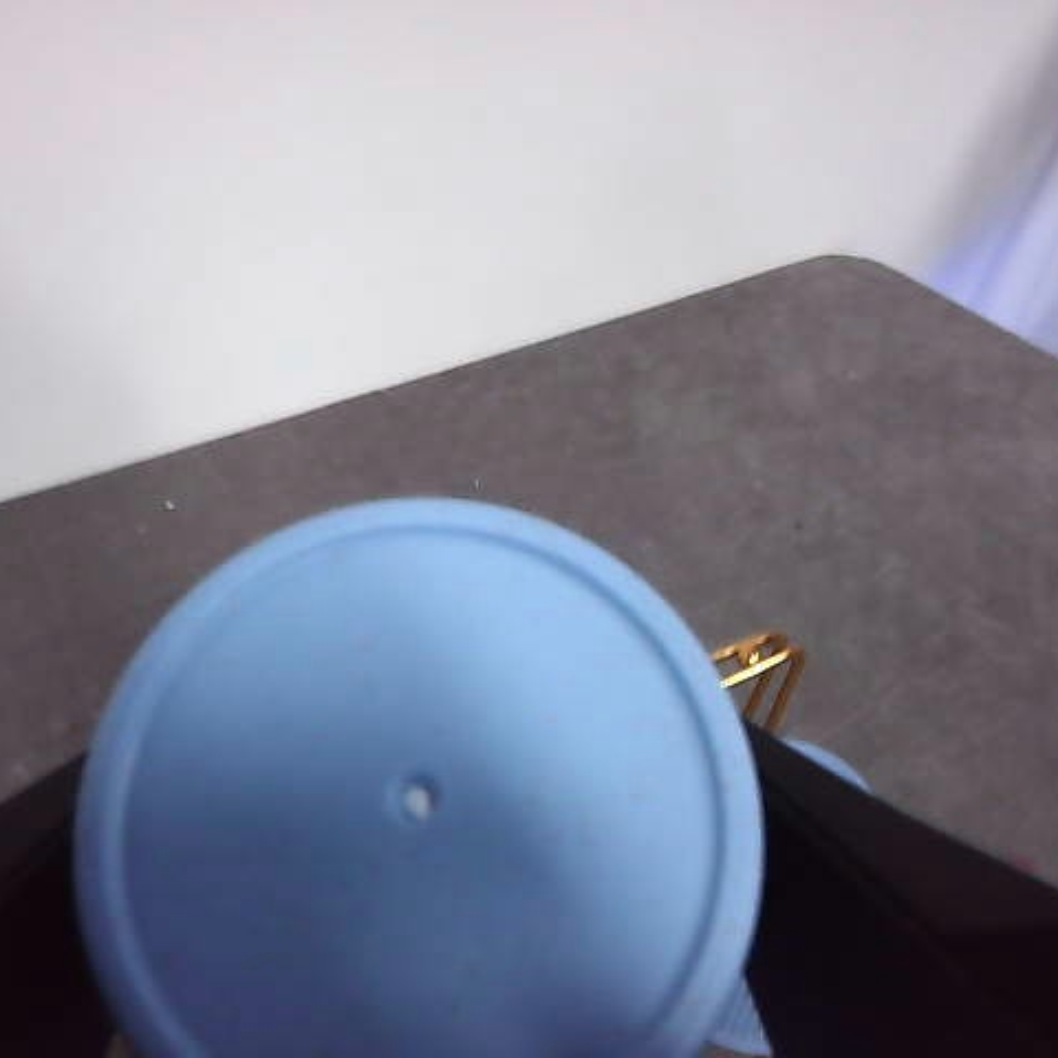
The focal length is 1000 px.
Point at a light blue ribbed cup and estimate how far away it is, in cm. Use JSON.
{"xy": [419, 799], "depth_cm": 8.7}
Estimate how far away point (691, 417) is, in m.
0.788
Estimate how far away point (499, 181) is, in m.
0.742
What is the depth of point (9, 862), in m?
0.089
